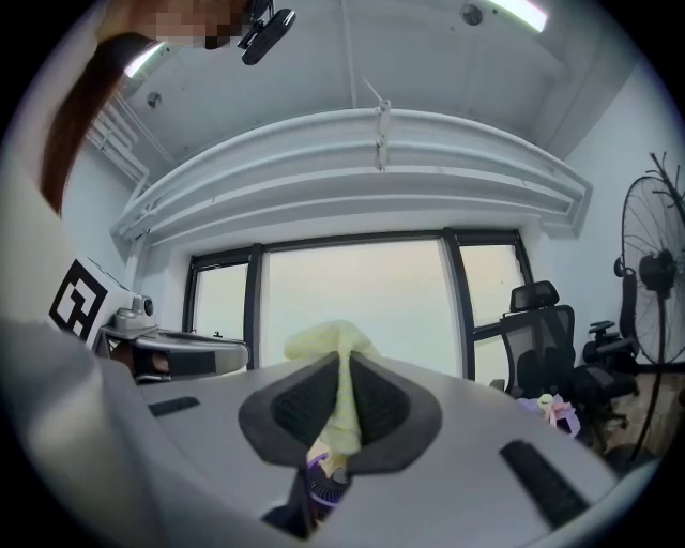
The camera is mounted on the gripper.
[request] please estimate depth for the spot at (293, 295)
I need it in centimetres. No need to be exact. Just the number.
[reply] 131
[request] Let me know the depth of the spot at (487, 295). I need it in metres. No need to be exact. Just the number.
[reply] 1.12
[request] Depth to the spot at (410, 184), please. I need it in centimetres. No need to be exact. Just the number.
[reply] 107
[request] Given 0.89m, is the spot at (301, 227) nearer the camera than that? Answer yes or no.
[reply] no
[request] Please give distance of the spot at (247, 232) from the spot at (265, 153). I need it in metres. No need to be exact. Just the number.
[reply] 0.63
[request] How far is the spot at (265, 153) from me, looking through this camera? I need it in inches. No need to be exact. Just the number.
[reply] 30
